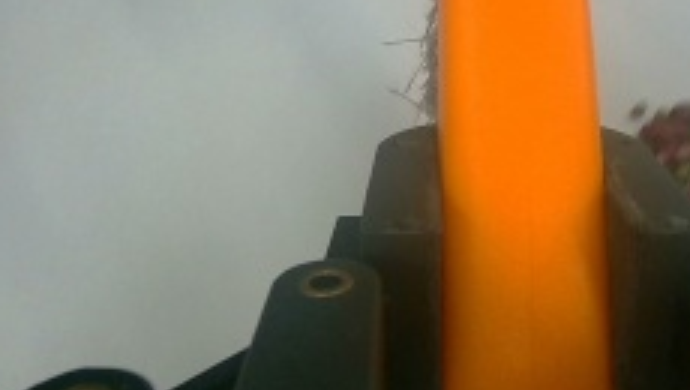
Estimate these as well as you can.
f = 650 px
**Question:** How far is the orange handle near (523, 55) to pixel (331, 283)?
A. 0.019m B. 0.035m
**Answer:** B

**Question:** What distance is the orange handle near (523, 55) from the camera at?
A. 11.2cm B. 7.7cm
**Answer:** B

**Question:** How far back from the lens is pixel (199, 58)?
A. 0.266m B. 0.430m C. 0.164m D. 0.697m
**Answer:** A

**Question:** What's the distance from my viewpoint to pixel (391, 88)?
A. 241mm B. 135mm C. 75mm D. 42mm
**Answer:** A

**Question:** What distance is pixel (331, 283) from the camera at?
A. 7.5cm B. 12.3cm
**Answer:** A

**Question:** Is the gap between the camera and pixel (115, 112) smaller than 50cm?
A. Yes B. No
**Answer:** A

